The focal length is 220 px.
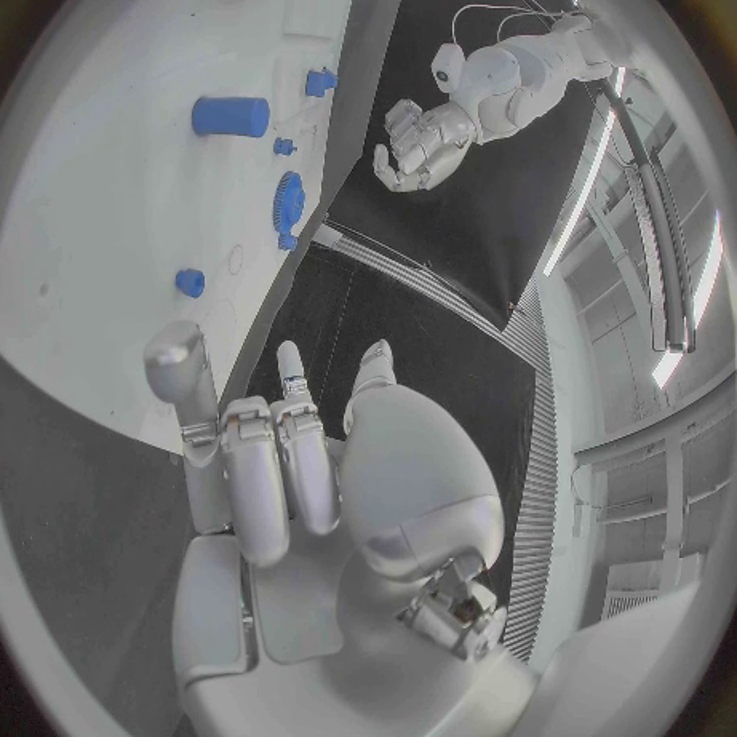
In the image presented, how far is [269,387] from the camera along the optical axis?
2.232 feet

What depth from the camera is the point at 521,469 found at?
848mm

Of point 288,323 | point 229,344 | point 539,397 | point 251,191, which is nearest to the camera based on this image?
point 251,191

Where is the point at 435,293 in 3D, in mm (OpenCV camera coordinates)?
(321, -287, 978)

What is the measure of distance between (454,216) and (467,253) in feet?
0.473

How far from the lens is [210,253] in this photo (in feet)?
0.395

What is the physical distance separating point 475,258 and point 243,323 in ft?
3.117

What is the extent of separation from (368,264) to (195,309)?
89.3cm

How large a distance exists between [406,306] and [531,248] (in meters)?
0.628

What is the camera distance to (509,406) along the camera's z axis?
0.911 metres

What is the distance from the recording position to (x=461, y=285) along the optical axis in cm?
94.1

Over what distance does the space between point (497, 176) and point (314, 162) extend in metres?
0.786

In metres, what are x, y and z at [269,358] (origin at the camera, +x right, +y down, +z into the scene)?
(-0.345, -0.028, 0.703)

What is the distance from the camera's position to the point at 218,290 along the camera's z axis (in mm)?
149

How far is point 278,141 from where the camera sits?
0.148 m

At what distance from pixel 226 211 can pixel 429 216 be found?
876mm

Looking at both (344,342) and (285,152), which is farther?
(344,342)

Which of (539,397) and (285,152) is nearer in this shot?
(285,152)

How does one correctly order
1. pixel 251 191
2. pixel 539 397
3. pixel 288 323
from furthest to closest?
1. pixel 539 397
2. pixel 288 323
3. pixel 251 191

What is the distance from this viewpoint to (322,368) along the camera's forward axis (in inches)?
30.34

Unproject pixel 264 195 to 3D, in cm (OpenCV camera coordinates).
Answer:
(-10.0, -13.7, 17.1)

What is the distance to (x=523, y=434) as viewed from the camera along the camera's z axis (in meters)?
0.897

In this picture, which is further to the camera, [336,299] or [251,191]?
[336,299]
